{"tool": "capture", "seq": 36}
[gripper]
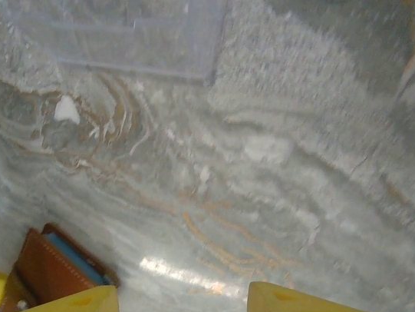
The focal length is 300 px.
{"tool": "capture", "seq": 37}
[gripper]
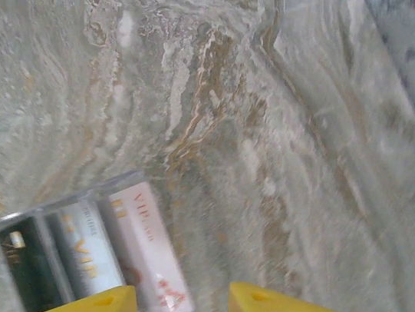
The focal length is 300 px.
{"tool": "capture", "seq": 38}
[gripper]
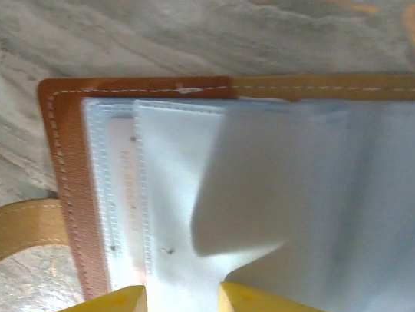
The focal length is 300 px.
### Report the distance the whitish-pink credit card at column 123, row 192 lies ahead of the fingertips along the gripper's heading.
0.6 in.

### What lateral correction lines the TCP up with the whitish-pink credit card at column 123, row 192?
0.7 in to the left.

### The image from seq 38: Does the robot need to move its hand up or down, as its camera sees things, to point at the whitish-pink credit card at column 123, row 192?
Up.

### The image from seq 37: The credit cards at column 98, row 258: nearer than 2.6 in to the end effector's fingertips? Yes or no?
No.

